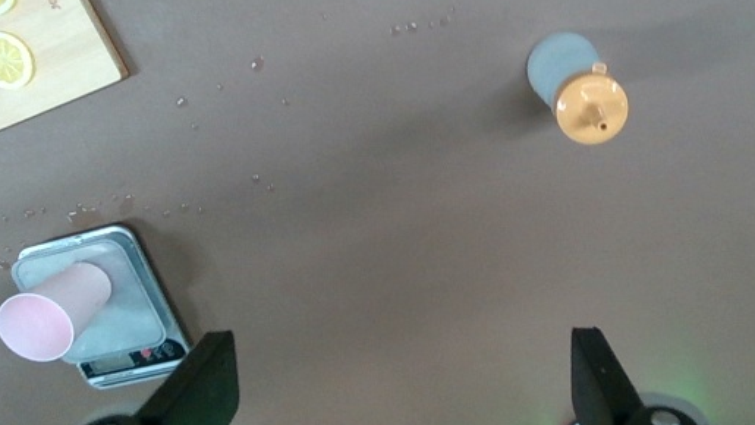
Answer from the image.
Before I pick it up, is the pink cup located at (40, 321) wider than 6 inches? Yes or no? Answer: no
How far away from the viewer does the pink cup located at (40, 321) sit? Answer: 21.7 inches
